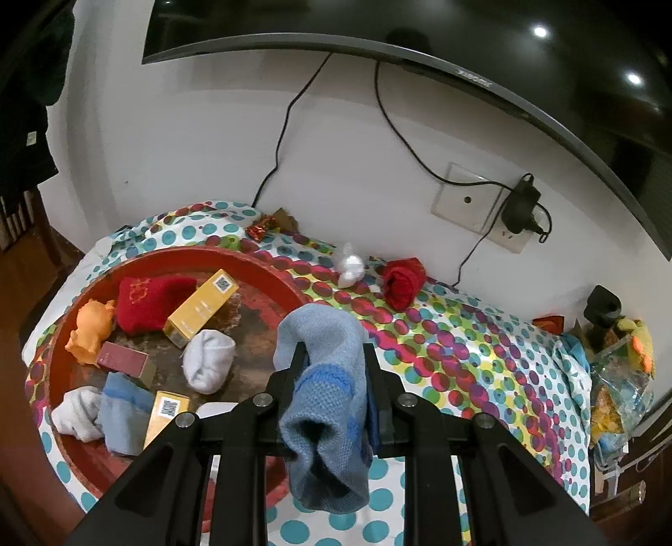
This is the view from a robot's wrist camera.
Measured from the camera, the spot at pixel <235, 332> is 278 millimetres away.
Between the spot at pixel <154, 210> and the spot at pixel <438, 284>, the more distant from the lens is the spot at pixel <154, 210>.
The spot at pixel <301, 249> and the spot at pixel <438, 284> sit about 242 millimetres from each other.
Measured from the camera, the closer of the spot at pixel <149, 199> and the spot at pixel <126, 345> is the spot at pixel <126, 345>.
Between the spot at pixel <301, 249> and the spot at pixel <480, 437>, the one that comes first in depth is the spot at pixel <480, 437>.
